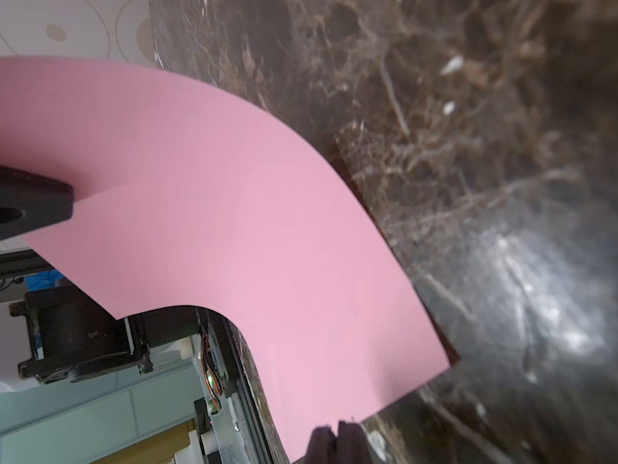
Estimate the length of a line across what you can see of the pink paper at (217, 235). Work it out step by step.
Actual span: about 12.4 cm
Endpoints: (5, 59), (406, 392)
Span in the image = sqrt((406 - 5)^2 + (392 - 59)^2) = 521 px
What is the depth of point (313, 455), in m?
0.079
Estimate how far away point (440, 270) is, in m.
0.070
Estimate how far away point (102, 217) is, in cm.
12.6
